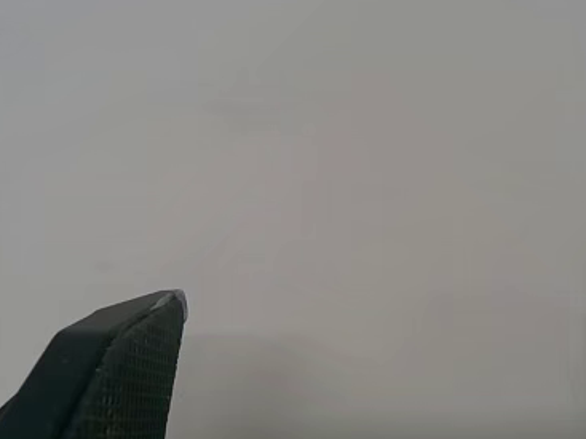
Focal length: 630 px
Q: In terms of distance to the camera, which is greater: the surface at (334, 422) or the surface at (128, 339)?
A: surface at (334, 422)
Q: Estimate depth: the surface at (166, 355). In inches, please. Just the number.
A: 3.7
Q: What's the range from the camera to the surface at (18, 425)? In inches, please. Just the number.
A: 2.5
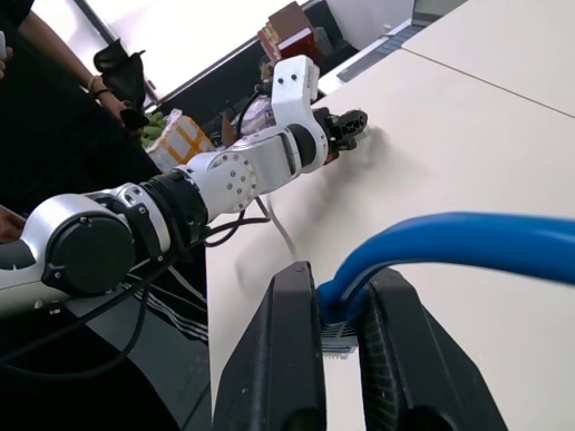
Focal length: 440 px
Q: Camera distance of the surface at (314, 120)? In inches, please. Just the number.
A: 18.8
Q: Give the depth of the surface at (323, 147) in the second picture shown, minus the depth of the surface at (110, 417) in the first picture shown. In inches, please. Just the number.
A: 15.7
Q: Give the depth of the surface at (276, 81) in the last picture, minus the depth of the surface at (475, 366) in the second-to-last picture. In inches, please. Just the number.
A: 15.0
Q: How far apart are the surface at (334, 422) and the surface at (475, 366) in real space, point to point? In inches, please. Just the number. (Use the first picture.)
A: 1.0
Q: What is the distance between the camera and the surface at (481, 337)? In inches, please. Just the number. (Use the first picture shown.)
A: 4.1
